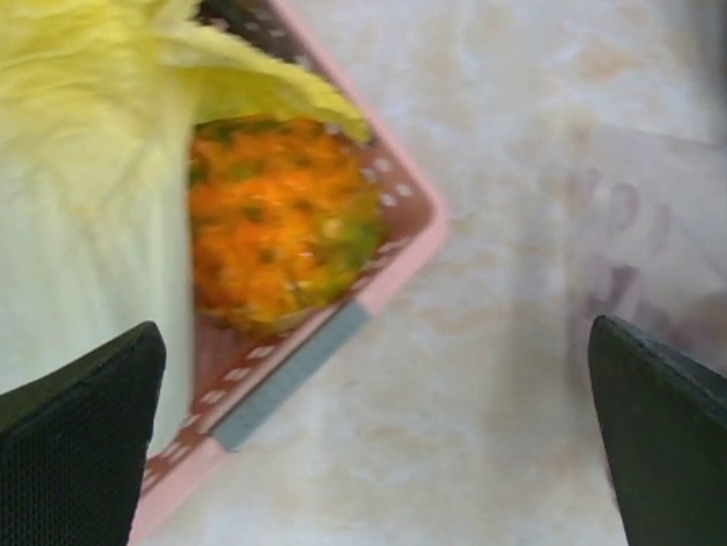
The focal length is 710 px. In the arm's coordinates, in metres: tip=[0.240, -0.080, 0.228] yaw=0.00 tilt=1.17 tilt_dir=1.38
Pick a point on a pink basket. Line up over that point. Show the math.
Pink basket: pixel (223, 419)
Spot straight below the gripper: (203, 388)
Offset right in the image ≈ -0.003 m
Offset up in the image ≈ -0.015 m
Image right, in the arm's axes = (cos(yaw), sin(yaw)) = (cos(0.00), sin(0.00)) = (1.000, 0.000)
Image up, in the arm's axes = (-sin(yaw), cos(yaw)) = (0.000, 1.000)
Move = offset right × image right + offset up × image up = -0.003 × (1.000, 0.000) + (-0.015) × (0.000, 1.000) = (-0.003, -0.015) m
Goal = tip + move = (0.240, -0.080) + (-0.003, -0.015) = (0.237, -0.095) m
Distance to move = √((-0.003)² + (-0.015)²) = 0.015 m
Lined up before moving (within 0.02 m)? 0.015 < 0.02, so yes
